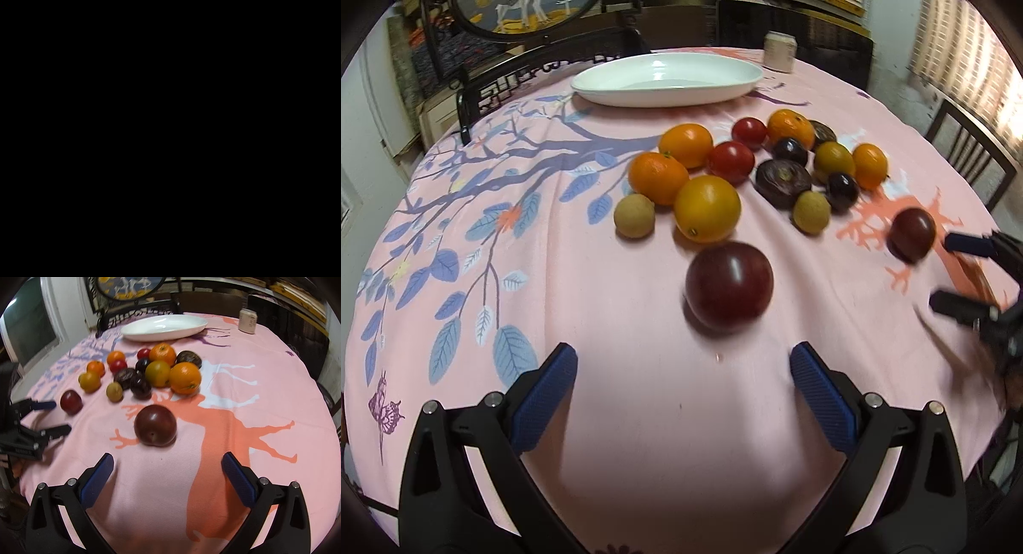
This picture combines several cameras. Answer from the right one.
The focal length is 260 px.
[request] How much more distant than the pink patterned cloth at pixel column 638, row 404 is the spot at pixel column 816, row 140?
[reply] about 0.100 m
[request] what's the gap in depth from the spot at pixel column 614, row 307 to the white oval plate at pixel column 667, row 81
[reply] about 0.188 m
[request] How far away from the viewer does the spot at pixel column 822, row 113 sit?
[reply] about 0.270 m
[request] Of the spot at pixel column 630, row 288 and the spot at pixel column 573, row 165, which is a longer way from the camera?
[reply] the spot at pixel column 573, row 165
[request] Depth estimate for the spot at pixel column 511, row 264, please.
[reply] about 0.139 m
[request] Give the depth of the spot at pixel column 631, row 64 relative to the camera.
[reply] about 0.330 m
[request] Distance from the white oval plate at pixel column 667, row 81 to the pink patterned cloth at pixel column 638, row 404?
[reply] about 0.399 m
